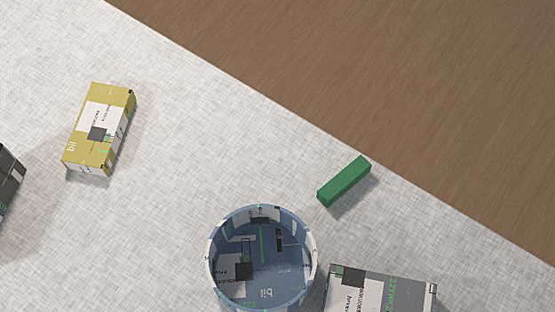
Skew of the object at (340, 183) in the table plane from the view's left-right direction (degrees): 41°
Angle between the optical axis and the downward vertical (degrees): 25°
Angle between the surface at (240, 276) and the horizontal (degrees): 0°
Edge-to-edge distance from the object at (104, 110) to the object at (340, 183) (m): 0.219 m
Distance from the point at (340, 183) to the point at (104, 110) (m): 0.263 m
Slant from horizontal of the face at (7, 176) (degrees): 90°
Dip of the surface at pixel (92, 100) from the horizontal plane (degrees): 0°
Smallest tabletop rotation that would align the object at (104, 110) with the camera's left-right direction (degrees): 77°
